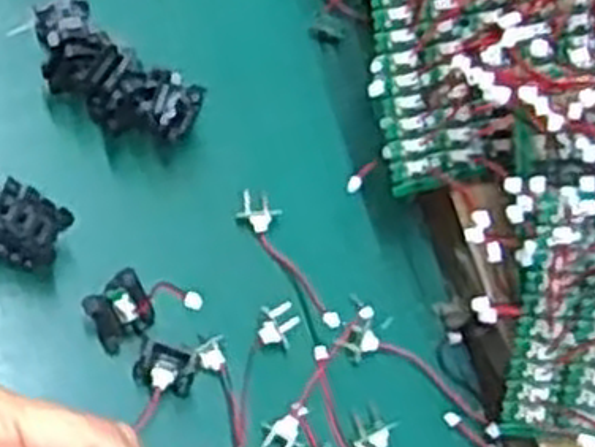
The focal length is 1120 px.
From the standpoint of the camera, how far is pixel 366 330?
409mm

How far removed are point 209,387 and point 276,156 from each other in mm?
99

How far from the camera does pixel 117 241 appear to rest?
407 mm

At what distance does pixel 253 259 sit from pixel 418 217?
69 mm

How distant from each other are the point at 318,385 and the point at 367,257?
0.058m

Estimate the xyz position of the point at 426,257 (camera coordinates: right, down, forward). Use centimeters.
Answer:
(4.7, 1.3, 43.4)

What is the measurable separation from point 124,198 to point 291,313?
76mm

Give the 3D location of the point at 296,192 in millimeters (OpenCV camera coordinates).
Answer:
(-1, -11, 433)

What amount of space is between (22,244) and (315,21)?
16.1 cm

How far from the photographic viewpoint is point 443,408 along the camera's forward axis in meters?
0.406

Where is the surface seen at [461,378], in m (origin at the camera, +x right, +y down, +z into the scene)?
(0.058, 0.056, 0.416)

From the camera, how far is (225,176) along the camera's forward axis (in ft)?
1.401

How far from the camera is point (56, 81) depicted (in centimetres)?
41.3

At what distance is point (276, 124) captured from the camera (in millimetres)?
444

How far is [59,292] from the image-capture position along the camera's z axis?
1.292 feet

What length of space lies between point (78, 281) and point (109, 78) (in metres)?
0.075

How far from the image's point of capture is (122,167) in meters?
0.420

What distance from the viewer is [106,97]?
1.335 ft
